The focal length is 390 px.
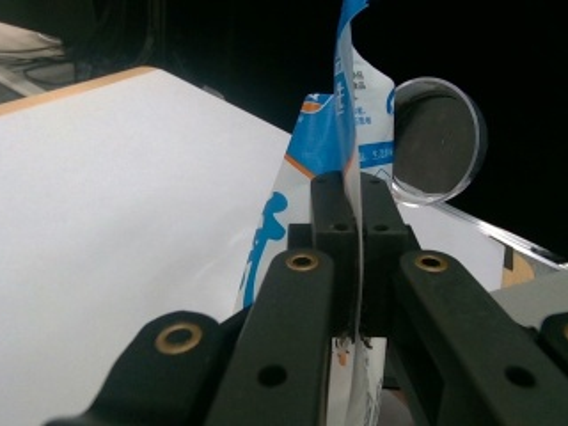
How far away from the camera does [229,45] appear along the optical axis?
4.381ft

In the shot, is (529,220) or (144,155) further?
(529,220)

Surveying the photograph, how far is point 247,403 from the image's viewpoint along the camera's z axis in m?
0.048

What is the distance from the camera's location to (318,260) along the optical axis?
7.8 cm

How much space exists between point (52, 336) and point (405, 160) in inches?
9.96

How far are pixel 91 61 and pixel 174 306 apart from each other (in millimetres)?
1874

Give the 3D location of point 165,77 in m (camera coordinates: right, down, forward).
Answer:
(-0.159, -0.185, 0.539)

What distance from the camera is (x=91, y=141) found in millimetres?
404

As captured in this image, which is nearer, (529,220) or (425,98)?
(425,98)

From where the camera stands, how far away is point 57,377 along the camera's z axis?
23.5 cm

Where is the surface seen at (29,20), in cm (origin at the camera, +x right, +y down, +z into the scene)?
(-108.8, -82.9, 175.5)

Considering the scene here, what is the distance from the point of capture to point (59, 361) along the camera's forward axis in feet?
0.793

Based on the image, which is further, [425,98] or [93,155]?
[93,155]

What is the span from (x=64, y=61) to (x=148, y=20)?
0.627 metres

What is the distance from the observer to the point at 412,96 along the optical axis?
245 mm

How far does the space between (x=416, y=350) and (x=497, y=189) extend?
108.6 centimetres

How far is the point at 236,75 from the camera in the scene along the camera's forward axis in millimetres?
1379
